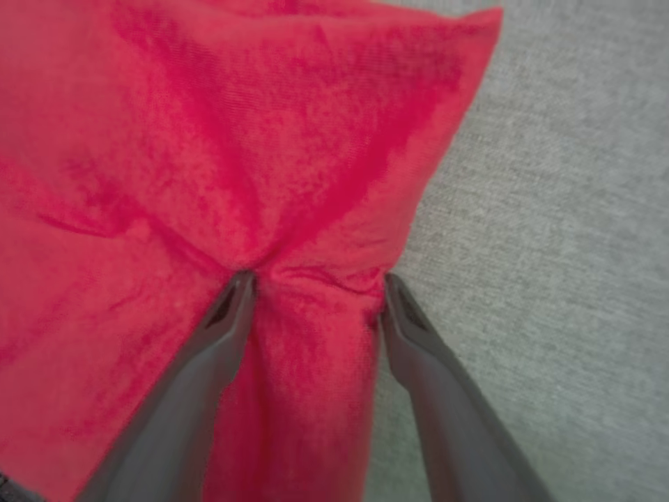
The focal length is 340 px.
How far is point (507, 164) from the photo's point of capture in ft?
0.348

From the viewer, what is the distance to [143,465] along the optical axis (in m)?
0.053

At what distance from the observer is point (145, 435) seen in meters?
0.057

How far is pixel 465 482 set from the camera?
0.060m
